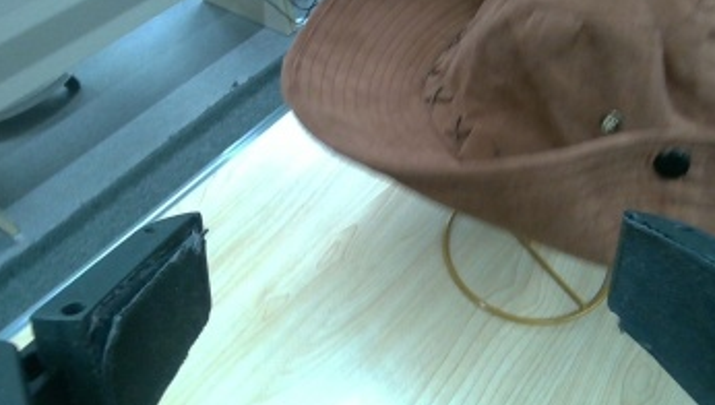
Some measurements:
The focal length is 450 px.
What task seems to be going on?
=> The gripper seems to be handling a hat at a wire stand, perhaps placing it or taking it off.
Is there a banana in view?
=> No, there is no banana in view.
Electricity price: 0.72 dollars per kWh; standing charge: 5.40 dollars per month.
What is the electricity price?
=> The electricity price is 0.72 dollars per kWh.
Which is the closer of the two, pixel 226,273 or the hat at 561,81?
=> hat at 561,81
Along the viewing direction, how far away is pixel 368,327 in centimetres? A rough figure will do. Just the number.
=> 40
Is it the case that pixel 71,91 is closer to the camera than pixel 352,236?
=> no
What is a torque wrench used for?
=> A torque wrench is used to tighten bolts or nuts to a set torque.
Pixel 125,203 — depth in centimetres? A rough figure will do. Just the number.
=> 133
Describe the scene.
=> A brown fabric hat with a wide brim sits above a pale wood-grain surface, with a gold-coloured wire ring partly visible beneath it. Two dark gripper jaws reach in from the left and right edges. A grey floor area shows beyond the edge of the surface at the upper left.
